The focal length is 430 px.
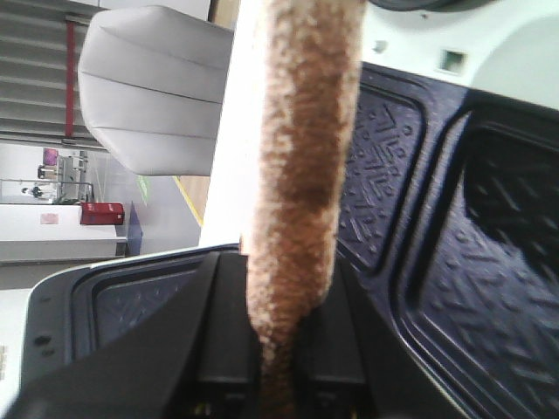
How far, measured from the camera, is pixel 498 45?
0.195 metres

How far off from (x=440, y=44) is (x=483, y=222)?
3.71 inches

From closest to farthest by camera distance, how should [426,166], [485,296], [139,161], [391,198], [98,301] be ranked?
1. [485,296]
2. [426,166]
3. [391,198]
4. [98,301]
5. [139,161]

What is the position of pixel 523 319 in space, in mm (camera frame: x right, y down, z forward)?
(103, 55, 184)

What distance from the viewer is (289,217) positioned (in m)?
0.078

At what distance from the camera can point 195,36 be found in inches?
47.01

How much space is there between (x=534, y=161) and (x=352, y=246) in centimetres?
12.9

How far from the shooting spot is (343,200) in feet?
0.979

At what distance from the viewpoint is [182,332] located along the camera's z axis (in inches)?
3.03

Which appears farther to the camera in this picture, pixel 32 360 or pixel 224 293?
pixel 32 360

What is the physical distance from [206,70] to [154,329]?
1.302m

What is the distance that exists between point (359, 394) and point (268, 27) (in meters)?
0.062

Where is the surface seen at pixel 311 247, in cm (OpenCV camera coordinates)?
(0.6, 1.1, 8.1)

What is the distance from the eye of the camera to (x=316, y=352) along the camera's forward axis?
78mm

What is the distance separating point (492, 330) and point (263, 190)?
16.8 centimetres

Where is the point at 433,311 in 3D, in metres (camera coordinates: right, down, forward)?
(0.080, 0.063, 0.226)

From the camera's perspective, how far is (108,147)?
4.271 ft

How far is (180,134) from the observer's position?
4.522ft

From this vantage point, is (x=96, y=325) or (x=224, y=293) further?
(x=96, y=325)

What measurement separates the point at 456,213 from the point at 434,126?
0.047 meters

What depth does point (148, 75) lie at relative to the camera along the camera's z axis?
1291mm

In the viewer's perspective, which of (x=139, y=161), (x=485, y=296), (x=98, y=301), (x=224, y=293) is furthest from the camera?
(x=139, y=161)

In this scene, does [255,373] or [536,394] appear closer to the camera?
[255,373]
